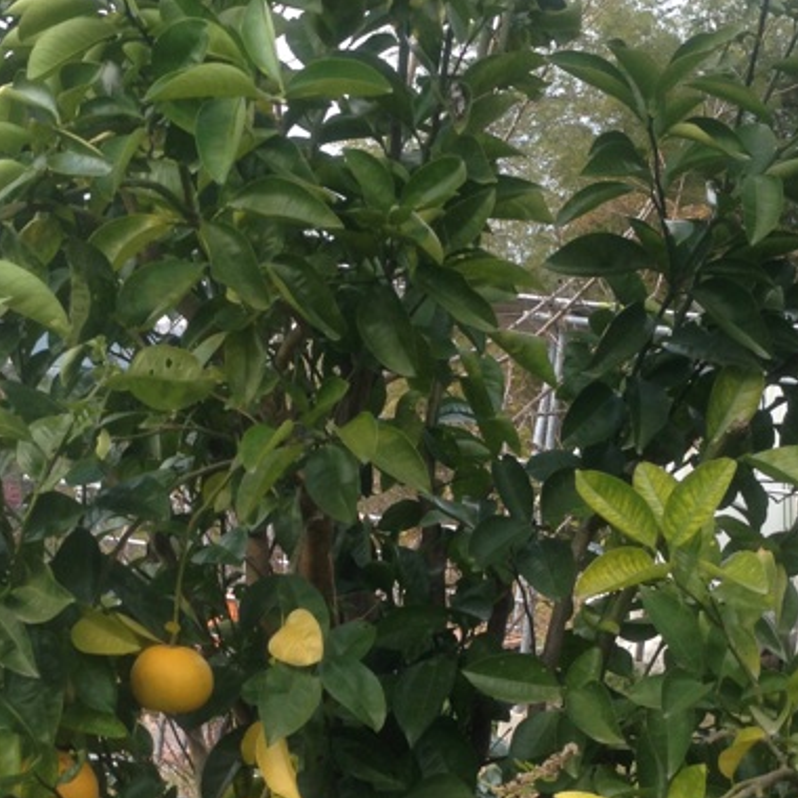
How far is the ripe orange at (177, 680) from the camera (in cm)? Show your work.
Edges: (130, 681), (215, 681)
Real size ≈ 6.0 cm
Size in pixels = 215 - 130 = 85 px
Focal length ≈ 1610 px
Distance = focal length * real size / size in pixels = 1610 * 6.0 / 85 = 113.6 cm
